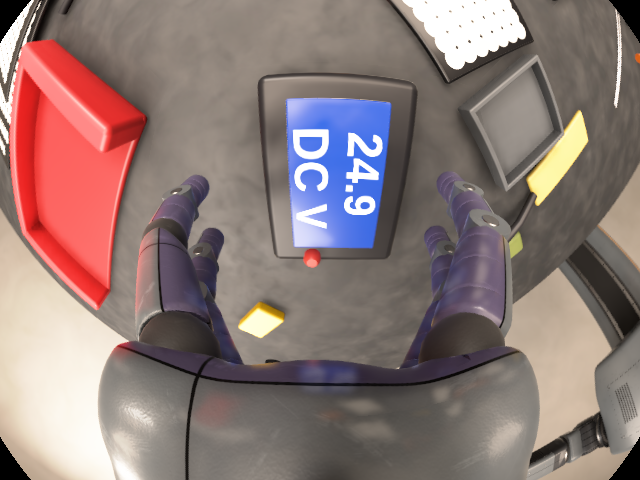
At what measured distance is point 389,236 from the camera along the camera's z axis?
205 mm

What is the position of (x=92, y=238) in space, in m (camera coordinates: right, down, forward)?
(-0.364, -0.002, 0.232)

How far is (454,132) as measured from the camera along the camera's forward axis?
16.8 centimetres

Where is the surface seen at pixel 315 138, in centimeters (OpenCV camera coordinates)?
(-0.3, -7.3, 15.2)

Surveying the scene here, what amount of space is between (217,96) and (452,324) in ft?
0.711

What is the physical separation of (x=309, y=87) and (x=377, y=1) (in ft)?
0.342

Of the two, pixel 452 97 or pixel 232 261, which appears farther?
pixel 232 261

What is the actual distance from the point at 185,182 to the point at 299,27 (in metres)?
0.148

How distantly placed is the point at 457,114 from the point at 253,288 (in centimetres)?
31.0

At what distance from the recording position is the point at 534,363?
862 mm

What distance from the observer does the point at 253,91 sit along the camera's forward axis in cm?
15.4

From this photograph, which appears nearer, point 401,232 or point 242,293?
point 401,232

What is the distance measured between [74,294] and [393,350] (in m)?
0.880

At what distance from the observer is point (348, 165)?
164 millimetres

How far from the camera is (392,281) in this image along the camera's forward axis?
0.918 ft

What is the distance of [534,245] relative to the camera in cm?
24.3

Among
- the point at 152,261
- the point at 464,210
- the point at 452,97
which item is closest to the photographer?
the point at 152,261

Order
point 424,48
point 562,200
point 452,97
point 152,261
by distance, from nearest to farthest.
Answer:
point 152,261
point 424,48
point 452,97
point 562,200

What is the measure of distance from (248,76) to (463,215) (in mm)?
184

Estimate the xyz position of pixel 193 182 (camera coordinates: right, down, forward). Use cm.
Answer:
(-8.0, -3.7, 12.5)

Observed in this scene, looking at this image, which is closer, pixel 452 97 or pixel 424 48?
pixel 424 48

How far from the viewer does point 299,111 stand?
0.461ft

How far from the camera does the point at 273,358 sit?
0.424 m
